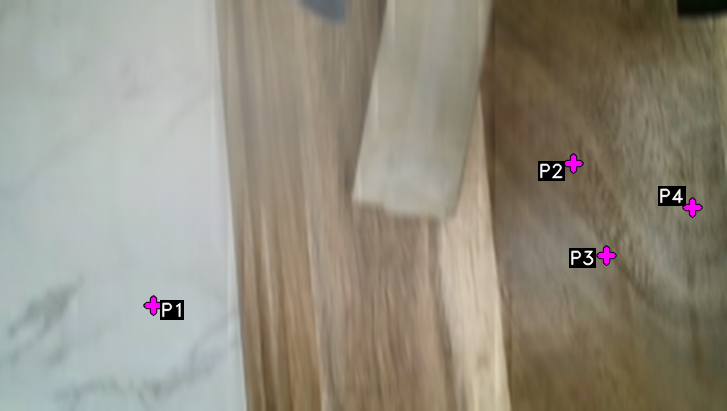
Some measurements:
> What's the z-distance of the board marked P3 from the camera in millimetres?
about 208 mm
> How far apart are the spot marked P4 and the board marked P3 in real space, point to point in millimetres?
about 30 mm
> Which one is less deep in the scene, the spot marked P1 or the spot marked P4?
the spot marked P4
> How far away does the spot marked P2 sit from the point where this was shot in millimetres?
about 209 mm
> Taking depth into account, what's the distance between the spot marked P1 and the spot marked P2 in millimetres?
about 165 mm
